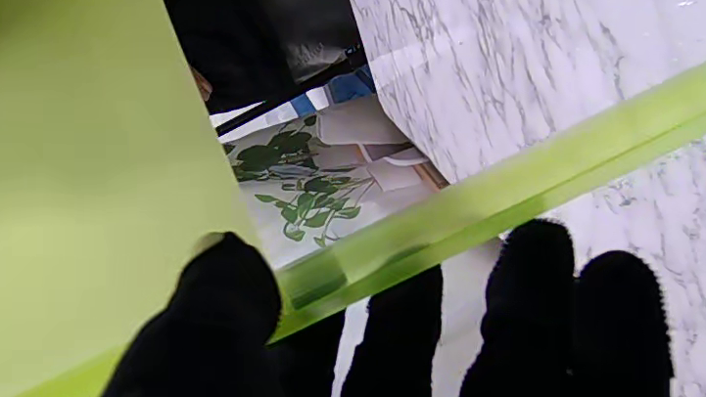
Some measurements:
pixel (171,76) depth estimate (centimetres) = 17.6
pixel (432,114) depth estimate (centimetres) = 71.4
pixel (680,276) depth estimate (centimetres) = 33.7
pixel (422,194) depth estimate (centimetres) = 78.6
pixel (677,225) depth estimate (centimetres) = 32.1
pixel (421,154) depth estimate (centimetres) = 86.5
